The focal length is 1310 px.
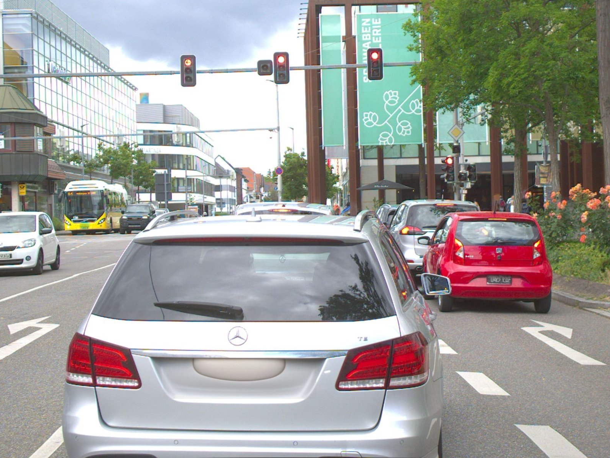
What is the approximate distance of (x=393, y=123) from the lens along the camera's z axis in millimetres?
73040

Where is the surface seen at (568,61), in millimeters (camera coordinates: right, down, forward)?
(5886, -3714, 29164)

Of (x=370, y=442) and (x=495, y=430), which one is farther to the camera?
(x=495, y=430)

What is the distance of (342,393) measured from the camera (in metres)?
5.62

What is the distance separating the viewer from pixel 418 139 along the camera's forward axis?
73029 millimetres

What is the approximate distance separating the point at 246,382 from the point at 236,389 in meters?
0.05

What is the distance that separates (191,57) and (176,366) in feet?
124

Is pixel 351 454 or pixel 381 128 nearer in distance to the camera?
pixel 351 454

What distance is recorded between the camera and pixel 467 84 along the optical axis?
34323mm

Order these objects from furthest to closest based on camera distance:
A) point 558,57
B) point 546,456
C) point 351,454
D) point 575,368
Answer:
point 558,57 > point 575,368 > point 546,456 > point 351,454

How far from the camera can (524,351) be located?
14078 mm

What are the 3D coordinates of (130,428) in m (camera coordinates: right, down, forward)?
(-0.77, 0.87, 5.74)

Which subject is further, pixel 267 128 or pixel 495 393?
pixel 267 128

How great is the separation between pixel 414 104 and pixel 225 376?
6809 cm

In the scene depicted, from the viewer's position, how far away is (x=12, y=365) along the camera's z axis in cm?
1233

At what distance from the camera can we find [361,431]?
5650 mm

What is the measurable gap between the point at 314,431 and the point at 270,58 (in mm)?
37552

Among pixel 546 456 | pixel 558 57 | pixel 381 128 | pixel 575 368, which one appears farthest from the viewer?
pixel 381 128

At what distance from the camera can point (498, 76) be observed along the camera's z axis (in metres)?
31.5

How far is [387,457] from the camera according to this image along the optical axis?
5.59m

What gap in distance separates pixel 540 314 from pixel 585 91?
37.2 feet

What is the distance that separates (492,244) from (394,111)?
180ft

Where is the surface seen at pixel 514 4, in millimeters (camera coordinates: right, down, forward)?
(5363, -5712, 33531)
